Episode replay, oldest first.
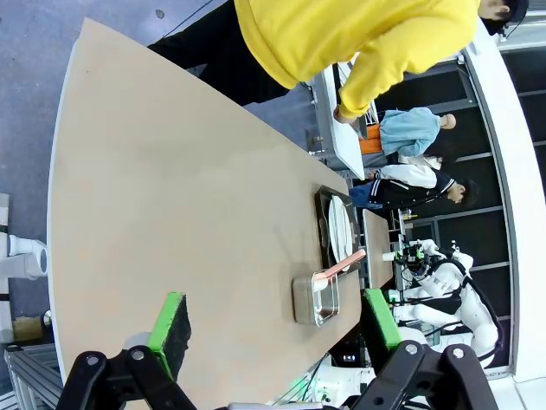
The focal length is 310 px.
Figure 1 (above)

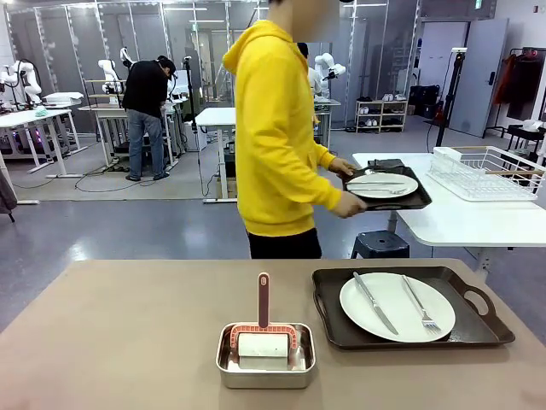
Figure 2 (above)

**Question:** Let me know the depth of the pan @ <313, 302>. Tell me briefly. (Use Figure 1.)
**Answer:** Looks like 64.7 centimetres.

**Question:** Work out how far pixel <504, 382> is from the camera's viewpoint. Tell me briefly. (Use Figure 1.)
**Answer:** Looks like 311.2 centimetres.

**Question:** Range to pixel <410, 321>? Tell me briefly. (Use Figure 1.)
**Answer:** The depth is 205.1 centimetres.

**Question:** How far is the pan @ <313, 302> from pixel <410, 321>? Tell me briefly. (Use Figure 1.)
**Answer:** Close to 180.2 centimetres.

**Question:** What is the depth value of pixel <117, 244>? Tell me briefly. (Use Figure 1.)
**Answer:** Approximately 32.5 centimetres.

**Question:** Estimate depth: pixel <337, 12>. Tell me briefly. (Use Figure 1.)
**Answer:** I'd say 73.5 centimetres.

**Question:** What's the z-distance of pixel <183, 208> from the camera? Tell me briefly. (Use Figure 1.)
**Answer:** Pixel <183, 208> sits about 43.6 centimetres away.

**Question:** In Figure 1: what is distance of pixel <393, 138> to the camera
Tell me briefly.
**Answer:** The camera is 321.8 centimetres from pixel <393, 138>.

